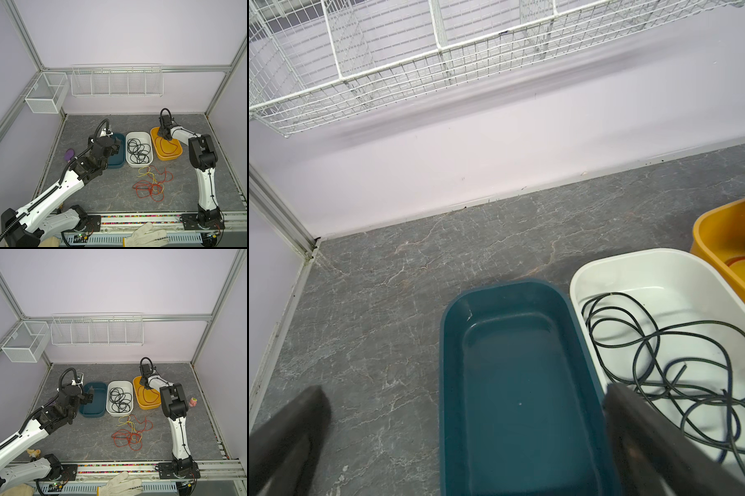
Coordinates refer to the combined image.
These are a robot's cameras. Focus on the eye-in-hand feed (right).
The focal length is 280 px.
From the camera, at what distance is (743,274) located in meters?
0.417

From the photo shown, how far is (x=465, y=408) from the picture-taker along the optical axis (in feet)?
1.140

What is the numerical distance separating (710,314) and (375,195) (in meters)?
0.581

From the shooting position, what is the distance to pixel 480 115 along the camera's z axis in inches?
19.87

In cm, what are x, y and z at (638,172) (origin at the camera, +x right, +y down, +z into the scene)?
(26.6, -13.7, 58.0)

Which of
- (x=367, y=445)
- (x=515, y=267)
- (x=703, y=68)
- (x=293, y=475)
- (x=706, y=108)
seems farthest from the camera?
(x=706, y=108)

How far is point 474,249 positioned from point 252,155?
0.458m

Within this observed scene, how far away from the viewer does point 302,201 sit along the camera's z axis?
0.554 meters

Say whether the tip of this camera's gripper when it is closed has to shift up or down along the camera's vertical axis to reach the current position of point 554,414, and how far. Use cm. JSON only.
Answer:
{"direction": "down", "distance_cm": 13.0}

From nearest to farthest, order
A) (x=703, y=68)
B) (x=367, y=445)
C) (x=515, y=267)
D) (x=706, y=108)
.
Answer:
(x=367, y=445)
(x=515, y=267)
(x=703, y=68)
(x=706, y=108)

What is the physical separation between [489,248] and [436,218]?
14.7 centimetres

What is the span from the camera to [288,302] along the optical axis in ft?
1.703

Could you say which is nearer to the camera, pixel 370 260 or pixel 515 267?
pixel 515 267

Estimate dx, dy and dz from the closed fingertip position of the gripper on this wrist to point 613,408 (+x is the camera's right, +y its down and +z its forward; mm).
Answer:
(50, -2, 2)

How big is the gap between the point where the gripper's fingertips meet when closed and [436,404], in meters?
0.311

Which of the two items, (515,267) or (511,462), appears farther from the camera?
(515,267)

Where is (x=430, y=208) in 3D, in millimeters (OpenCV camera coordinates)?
(-151, -81, 605)

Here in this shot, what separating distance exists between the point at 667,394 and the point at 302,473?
36.6 cm

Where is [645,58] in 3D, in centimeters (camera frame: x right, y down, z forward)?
(23.9, -29.3, 49.4)

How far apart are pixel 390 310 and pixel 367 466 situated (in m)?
0.202

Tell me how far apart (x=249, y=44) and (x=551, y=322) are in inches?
22.40

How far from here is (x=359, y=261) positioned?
0.537 metres

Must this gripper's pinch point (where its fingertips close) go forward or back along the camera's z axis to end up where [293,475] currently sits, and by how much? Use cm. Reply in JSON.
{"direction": "back", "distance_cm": 2.1}

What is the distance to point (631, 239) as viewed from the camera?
48.3 centimetres

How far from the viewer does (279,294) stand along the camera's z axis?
0.528 m

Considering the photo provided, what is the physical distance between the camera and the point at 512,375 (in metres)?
0.369

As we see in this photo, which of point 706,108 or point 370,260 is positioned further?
point 706,108
